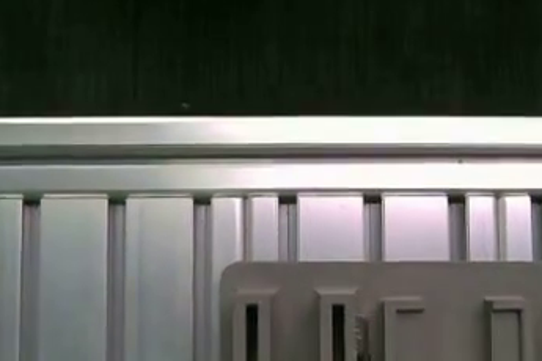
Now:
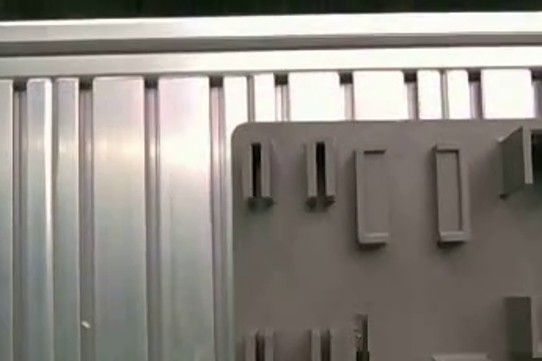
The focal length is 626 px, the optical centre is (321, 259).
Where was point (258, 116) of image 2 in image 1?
[256, 250]
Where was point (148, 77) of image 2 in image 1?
[113, 195]
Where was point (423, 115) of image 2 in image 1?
[472, 254]
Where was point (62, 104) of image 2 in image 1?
[0, 227]
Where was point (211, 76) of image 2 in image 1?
[195, 195]
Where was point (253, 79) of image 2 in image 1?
[251, 200]
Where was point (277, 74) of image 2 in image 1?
[282, 195]
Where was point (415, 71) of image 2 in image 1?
[463, 194]
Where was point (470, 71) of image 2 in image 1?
[534, 194]
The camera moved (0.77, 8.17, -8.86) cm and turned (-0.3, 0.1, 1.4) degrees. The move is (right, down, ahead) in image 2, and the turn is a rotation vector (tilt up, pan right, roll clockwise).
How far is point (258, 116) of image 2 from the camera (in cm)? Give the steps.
Match in image 1: (256, 250)
Lens distortion: small
Corrected for the turn = (256, 250) rotated by (0.3, -0.1, -1.4) degrees = (255, 248)
Shift in y = 248 − 116 = 132 px
Pixels from centre = 248 − 259 = -11 px
Depth = (focal length × move down − pixels from centre × move ahead) / shift = (626 × 8.17 − (-11) × (-8.86)) / 132 = (5114.42 − 97.46) / 132 = 5016.96 / 132 = 38.0 cm
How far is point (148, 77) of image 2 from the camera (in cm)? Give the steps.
Match in image 1: (113, 195)
Lens distortion: small
Corrected for the turn = (113, 195) rotated by (0.3, -0.1, -1.4) degrees = (110, 197)
Shift in y = 197 − 77 = 120 px
Pixels from centre = 197 − 259 = -62 px
Depth = (focal length × move down − pixels from centre × move ahead) / shift = (626 × 8.17 − (-62) × (-8.86)) / 120 = (5114.42 − 549.32) / 120 = 4565.1 / 120 = 38.0 cm
